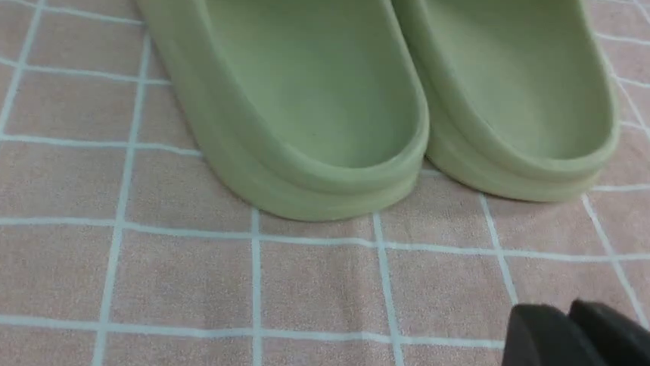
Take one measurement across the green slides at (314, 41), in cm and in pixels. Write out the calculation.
Real size ≈ 9.7 cm
Opposite edges: (172, 79), (395, 20)
Size in the image = √((395 − 172)² + (79 − 20)²) = 231 px
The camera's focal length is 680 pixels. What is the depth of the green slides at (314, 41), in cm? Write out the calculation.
Depth = focal length × real size / size in the image = 680 × 9.7 / 231 = 28.6 cm
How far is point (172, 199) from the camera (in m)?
0.258
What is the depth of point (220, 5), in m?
0.320
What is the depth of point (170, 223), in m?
0.251
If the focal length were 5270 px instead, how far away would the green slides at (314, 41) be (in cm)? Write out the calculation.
Depth = focal length × real size / size in the image = 5270 × 9.7 / 231 = 221.3 cm
